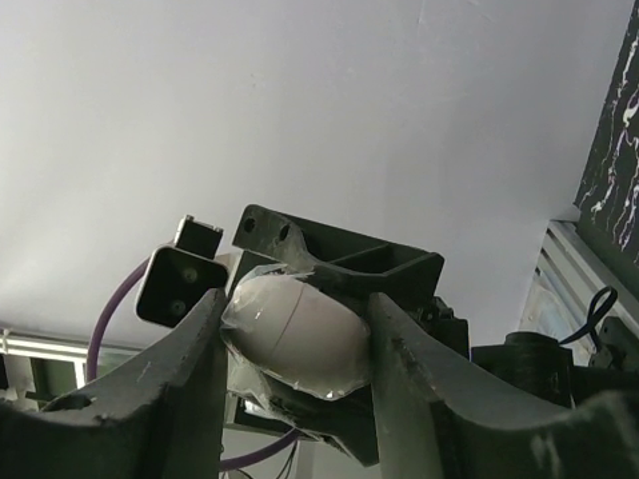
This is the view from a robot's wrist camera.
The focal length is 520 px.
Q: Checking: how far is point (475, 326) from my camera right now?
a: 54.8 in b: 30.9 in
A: b: 30.9 in
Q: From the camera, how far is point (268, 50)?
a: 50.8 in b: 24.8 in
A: b: 24.8 in
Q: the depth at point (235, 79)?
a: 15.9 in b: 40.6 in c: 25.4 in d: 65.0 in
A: c: 25.4 in
